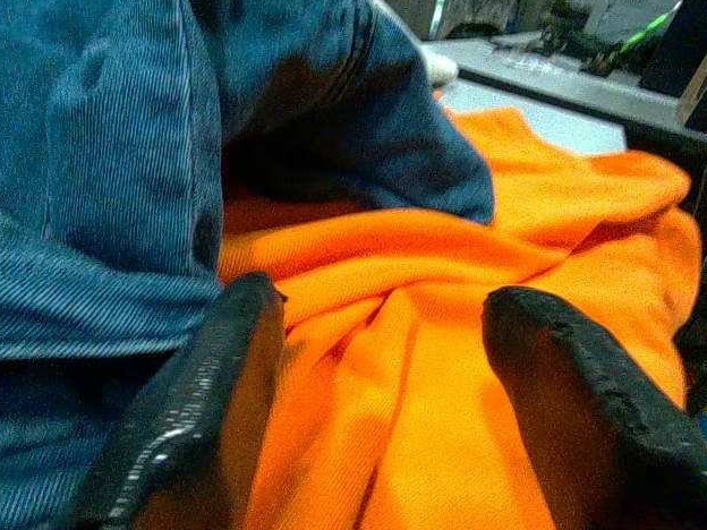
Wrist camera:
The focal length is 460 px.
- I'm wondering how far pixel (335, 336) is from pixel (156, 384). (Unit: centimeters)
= 7.8
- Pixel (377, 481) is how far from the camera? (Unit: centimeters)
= 11.4
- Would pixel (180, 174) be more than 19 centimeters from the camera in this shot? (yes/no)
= No
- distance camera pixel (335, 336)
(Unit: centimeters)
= 13.9
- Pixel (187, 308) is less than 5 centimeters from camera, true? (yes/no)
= No
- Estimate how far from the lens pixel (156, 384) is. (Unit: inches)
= 2.5
